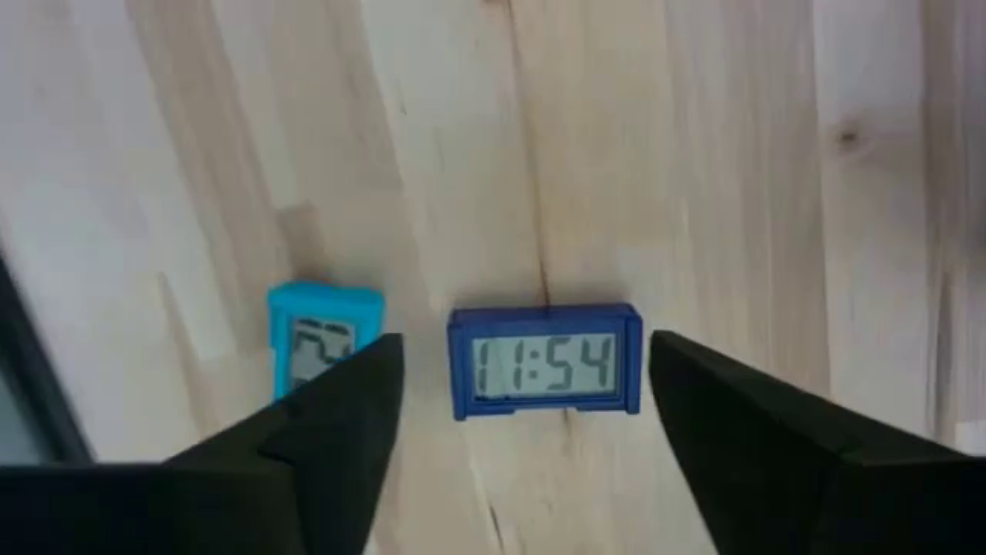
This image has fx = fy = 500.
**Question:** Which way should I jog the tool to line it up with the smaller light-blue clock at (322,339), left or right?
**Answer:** left

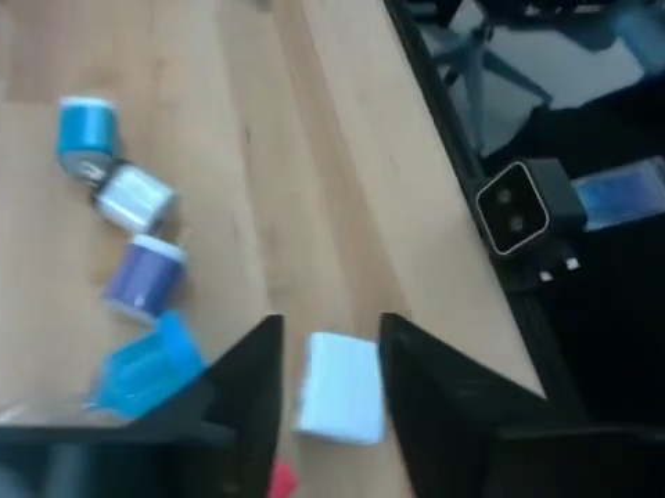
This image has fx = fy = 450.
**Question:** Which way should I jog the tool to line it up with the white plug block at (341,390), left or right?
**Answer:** right

